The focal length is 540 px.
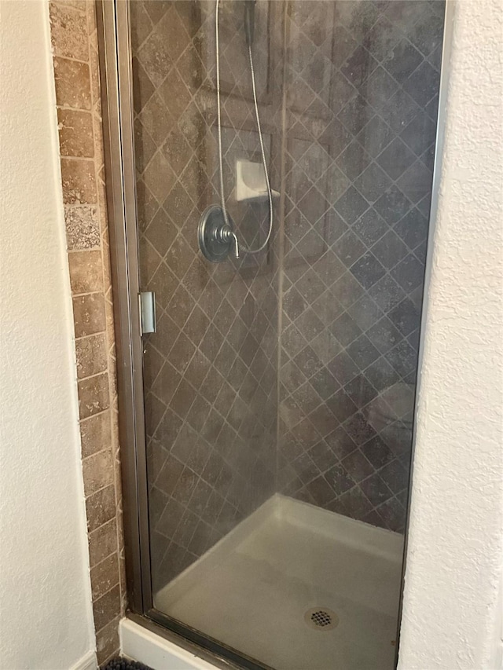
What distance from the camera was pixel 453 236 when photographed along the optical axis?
59cm

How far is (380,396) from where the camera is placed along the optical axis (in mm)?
1756

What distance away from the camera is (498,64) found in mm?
534

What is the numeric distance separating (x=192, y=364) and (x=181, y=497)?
41 cm

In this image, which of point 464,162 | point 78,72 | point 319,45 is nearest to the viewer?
point 464,162

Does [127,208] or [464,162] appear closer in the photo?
[464,162]

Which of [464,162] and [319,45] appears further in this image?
[319,45]

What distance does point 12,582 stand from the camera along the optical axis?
1207mm

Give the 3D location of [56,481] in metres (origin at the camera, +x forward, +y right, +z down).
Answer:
(1.28, -0.46, 0.35)

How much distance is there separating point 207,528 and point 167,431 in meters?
0.42

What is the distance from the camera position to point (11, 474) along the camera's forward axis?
3.85 feet

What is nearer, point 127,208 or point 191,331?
point 127,208

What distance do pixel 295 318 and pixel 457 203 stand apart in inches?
51.4

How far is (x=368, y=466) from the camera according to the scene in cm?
183

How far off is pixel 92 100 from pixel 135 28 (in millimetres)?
205

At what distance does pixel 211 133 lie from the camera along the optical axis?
1519 millimetres

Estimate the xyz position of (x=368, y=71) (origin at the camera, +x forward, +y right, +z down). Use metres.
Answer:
(1.61, 0.35, -0.79)

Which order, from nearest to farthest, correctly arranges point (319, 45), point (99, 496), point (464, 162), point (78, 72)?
point (464, 162)
point (78, 72)
point (99, 496)
point (319, 45)

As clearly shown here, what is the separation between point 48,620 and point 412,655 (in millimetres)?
946

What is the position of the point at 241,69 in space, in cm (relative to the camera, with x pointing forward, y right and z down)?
(158, -3, -78)

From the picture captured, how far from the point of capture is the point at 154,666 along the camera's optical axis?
4.89 ft

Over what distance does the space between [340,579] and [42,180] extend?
57.2 inches

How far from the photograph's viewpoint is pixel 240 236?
1.67 metres
